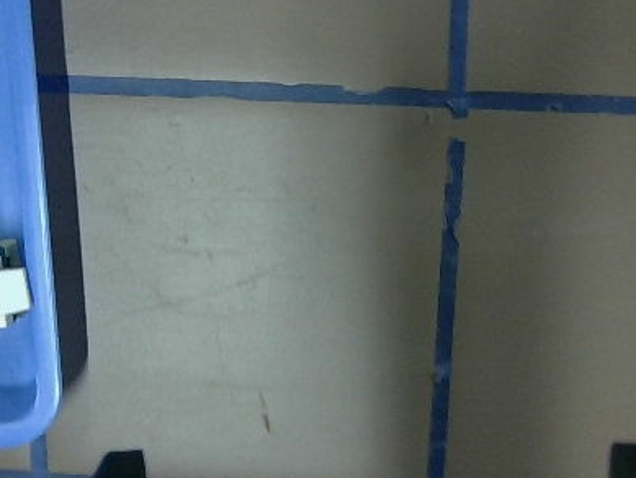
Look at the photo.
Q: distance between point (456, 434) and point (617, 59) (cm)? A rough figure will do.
23 cm
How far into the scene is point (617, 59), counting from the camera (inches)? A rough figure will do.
16 in
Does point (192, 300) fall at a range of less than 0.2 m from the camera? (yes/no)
No
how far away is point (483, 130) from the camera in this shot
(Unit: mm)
414 mm
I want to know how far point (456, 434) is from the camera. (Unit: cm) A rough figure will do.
46 cm
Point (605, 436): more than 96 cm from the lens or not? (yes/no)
No
